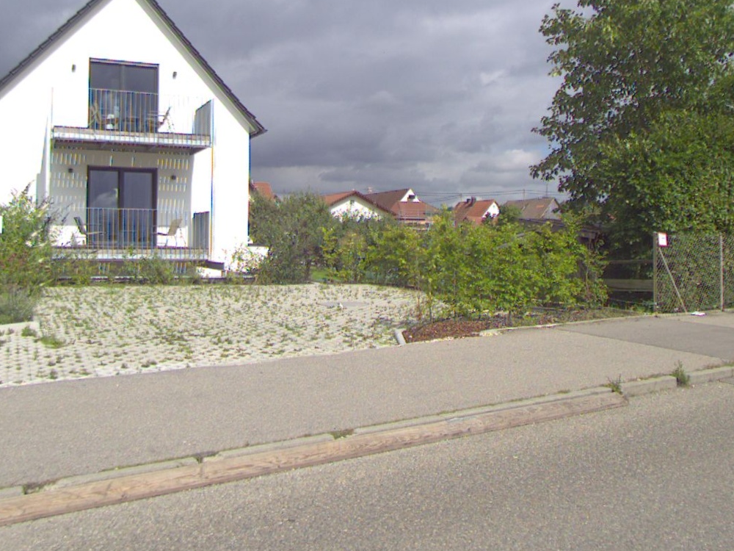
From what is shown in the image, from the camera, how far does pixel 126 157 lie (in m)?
19.7

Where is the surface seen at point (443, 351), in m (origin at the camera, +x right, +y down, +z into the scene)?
(0.76, 0.74, 7.65)

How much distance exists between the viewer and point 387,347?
302 inches

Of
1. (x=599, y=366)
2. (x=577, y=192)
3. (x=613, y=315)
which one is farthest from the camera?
(x=577, y=192)

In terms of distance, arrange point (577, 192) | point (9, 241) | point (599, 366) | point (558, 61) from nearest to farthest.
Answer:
point (599, 366), point (9, 241), point (558, 61), point (577, 192)

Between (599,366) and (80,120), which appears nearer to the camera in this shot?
(599,366)

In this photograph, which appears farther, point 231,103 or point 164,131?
point 231,103

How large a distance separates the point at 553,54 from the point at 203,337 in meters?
10.6

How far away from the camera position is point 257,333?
8.70 metres

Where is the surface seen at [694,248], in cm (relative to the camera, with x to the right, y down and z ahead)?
(551, -47, 1310)

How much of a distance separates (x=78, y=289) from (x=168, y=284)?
200 centimetres

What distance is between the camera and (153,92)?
19854 mm

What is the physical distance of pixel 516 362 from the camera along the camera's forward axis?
732 cm

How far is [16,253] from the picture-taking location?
10547 mm

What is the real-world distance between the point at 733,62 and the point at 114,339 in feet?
47.7

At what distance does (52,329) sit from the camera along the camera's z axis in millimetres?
8330

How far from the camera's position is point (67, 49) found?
735 inches

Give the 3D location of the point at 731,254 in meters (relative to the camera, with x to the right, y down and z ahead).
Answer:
(6.51, -0.40, 13.99)

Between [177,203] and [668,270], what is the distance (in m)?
13.1

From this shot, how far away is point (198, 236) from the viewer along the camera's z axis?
63.7ft

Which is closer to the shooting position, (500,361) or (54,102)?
(500,361)

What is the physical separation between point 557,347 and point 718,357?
5.19 feet

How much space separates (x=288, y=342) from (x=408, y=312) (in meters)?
3.33
